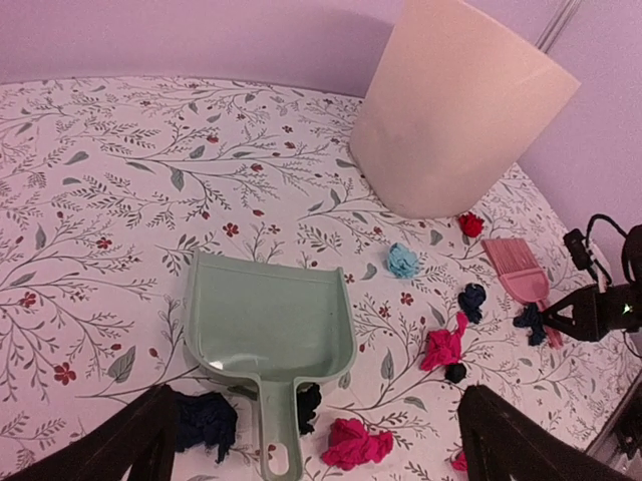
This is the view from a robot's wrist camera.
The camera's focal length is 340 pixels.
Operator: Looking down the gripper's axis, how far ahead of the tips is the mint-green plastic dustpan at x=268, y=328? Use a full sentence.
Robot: The approach depth from the fingertips to the mint-green plastic dustpan at x=268, y=328 is about 16.0 centimeters.
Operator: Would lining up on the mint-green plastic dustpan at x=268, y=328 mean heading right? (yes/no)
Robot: no
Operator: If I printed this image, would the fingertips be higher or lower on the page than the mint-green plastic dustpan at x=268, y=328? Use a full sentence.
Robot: In the image, the fingertips appear lower than the mint-green plastic dustpan at x=268, y=328.
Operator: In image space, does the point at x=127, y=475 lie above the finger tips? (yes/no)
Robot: No.
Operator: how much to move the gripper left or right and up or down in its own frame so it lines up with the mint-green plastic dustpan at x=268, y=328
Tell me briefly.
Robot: Go 4.3 centimeters left and 10.6 centimeters down.
